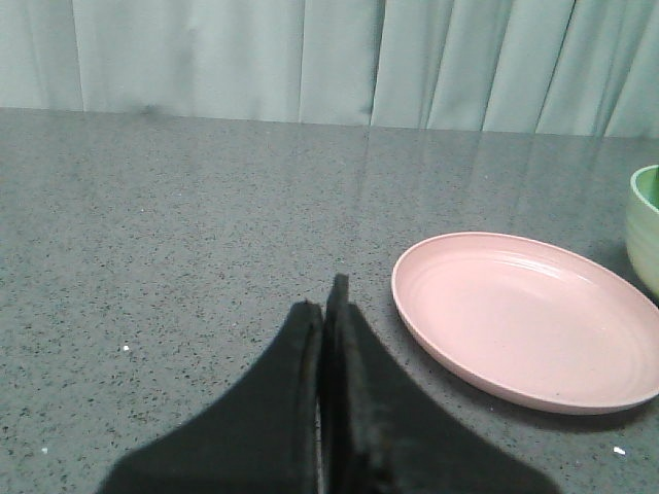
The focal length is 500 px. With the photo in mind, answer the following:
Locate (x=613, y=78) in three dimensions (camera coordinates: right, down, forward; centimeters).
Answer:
(45.9, -23.6, 82.6)

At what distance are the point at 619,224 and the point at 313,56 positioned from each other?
1.530 ft

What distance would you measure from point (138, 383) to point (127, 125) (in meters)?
0.51

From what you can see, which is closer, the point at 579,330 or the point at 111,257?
the point at 579,330

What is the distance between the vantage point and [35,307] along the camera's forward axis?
0.36 m

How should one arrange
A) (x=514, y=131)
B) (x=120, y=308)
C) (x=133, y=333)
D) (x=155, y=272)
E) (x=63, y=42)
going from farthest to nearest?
(x=514, y=131), (x=63, y=42), (x=155, y=272), (x=120, y=308), (x=133, y=333)

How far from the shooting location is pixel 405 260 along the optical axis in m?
0.41

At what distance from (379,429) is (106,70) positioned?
78.4 cm

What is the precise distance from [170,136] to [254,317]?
0.41m

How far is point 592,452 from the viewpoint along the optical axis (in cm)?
28.8

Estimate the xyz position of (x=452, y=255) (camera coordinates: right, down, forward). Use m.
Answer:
(0.107, 0.028, 0.443)

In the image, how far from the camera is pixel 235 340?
0.35 metres

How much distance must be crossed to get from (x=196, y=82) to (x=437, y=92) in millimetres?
373

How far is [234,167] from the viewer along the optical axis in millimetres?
619

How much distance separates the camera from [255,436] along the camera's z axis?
64mm

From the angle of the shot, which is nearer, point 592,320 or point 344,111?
point 592,320

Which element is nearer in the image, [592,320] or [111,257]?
[592,320]

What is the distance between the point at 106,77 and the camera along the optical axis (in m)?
0.74

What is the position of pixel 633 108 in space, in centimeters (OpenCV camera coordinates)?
(51.0, -19.4, 85.7)

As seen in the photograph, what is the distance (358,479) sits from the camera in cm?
6.4

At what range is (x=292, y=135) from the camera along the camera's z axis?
2.453 feet

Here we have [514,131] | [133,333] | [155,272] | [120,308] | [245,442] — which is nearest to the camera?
[245,442]

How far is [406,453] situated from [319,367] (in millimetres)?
44
